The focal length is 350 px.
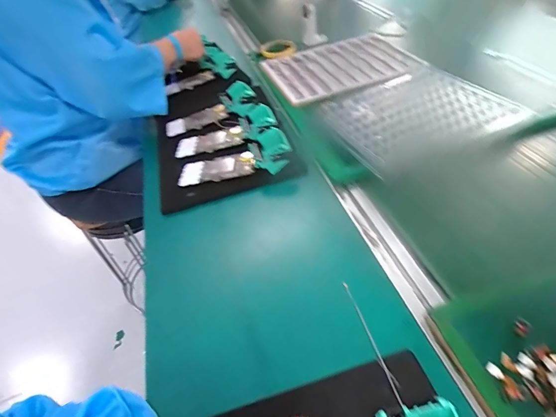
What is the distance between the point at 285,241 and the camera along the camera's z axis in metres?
0.583

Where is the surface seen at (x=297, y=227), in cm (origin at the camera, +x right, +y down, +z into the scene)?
(3.4, 3.2, 58.2)

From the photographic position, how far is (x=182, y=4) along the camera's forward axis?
1.988 meters

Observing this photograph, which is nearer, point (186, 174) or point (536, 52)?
point (186, 174)

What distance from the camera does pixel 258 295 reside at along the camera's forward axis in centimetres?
57.3

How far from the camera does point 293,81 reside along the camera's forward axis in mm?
775

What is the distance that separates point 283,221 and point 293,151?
12.6cm

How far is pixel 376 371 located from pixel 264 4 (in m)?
2.659

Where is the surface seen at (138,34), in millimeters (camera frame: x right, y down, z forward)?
(-856, -1068, 2118)

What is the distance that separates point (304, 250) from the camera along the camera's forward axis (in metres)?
0.589

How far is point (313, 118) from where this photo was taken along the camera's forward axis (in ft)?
2.200

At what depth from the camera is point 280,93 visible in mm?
821

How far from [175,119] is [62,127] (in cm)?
28.5

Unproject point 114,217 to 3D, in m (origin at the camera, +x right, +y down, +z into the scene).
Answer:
(-0.455, 0.026, 0.961)

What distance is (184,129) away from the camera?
0.748 m

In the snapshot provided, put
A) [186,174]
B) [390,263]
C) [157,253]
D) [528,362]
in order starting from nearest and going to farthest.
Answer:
[528,362], [390,263], [157,253], [186,174]

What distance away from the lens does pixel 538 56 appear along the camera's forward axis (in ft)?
5.449

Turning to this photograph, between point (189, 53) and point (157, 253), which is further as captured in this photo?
point (189, 53)

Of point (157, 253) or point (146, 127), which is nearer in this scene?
point (157, 253)

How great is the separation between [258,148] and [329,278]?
262mm

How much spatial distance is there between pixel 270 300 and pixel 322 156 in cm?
25.8

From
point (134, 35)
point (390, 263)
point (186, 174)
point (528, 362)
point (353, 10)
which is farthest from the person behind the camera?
point (134, 35)

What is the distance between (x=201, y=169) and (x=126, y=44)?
0.405 m
